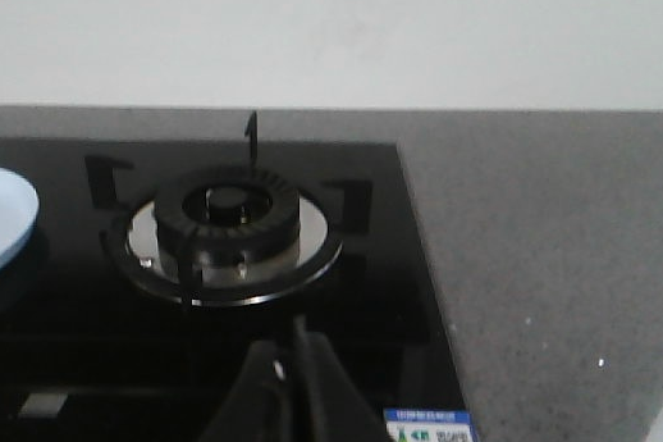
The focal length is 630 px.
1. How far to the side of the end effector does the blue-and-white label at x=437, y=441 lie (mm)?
right 78
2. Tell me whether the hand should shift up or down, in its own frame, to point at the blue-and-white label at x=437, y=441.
down
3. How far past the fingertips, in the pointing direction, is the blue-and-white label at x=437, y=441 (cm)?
16.9
